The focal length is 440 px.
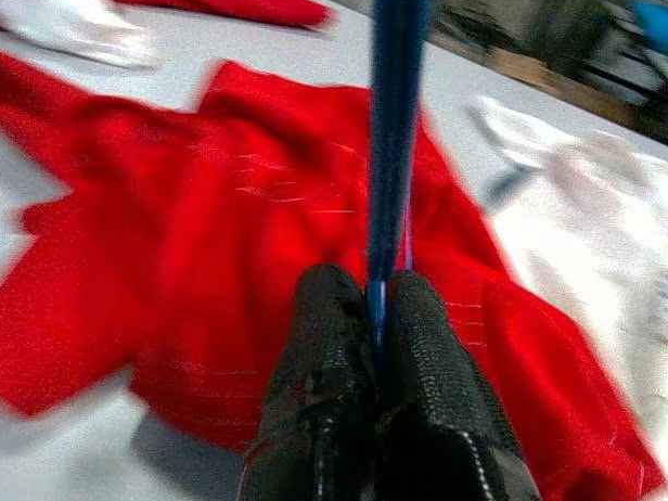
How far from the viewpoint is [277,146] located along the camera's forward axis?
0.202 m

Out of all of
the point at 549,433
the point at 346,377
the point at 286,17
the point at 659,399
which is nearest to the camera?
the point at 346,377

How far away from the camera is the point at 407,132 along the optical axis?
0.066 meters

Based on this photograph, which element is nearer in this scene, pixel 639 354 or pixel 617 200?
pixel 639 354

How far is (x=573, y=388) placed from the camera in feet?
0.477

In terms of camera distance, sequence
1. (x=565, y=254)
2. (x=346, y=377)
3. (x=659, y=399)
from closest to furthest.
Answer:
(x=346, y=377), (x=659, y=399), (x=565, y=254)

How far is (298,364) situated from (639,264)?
24.9 cm

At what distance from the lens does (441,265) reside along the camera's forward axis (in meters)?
0.189

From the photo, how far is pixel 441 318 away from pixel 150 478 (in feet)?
0.354

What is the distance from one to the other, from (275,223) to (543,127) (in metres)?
0.372

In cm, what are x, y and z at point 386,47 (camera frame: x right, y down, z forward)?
(0.7, -2.7, 5.9)

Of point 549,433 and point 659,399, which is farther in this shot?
point 659,399

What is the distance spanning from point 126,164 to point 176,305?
76 millimetres

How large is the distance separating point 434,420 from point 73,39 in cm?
33.6

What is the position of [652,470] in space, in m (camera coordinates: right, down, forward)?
(0.093, 0.064, 0.132)

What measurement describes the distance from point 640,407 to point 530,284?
78 mm

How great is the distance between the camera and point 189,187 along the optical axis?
0.164m

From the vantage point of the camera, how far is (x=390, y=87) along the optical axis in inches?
2.44

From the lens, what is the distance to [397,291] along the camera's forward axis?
80 millimetres

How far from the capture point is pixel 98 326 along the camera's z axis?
0.462 feet

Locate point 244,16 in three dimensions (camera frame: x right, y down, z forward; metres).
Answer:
(-0.089, -0.233, 0.434)

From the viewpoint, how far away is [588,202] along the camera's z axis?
0.280m

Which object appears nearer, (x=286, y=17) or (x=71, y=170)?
(x=71, y=170)
